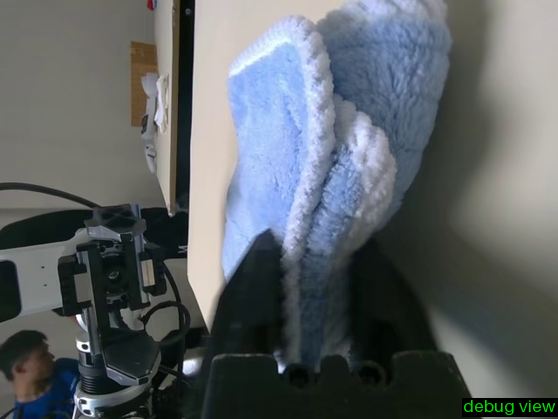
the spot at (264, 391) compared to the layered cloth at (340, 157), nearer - The spot at (264, 391).
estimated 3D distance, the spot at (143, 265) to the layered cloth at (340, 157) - 21 centimetres.
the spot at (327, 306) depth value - 10 centimetres.
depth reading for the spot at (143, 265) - 26 centimetres.
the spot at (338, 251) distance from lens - 10 centimetres.
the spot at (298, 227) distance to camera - 10 centimetres.
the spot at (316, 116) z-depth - 10 centimetres.
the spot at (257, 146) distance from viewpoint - 14 centimetres.
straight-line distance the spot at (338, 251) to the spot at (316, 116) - 4 centimetres.
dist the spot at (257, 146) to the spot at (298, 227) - 5 centimetres.
